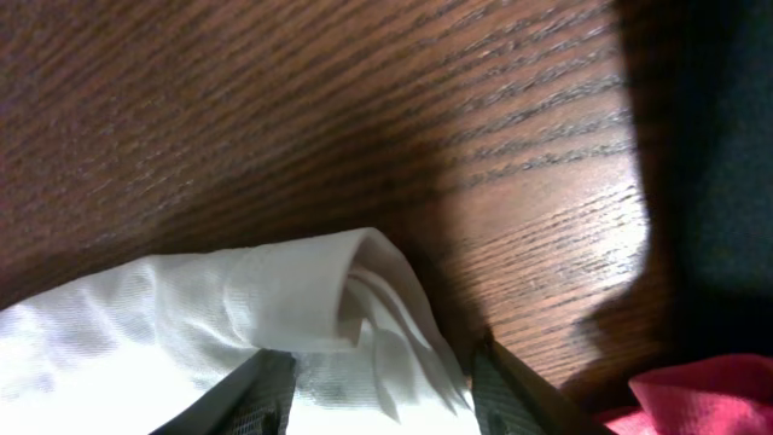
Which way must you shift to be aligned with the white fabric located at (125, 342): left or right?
left
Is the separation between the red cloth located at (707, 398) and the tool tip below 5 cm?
no
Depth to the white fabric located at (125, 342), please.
9.8 cm
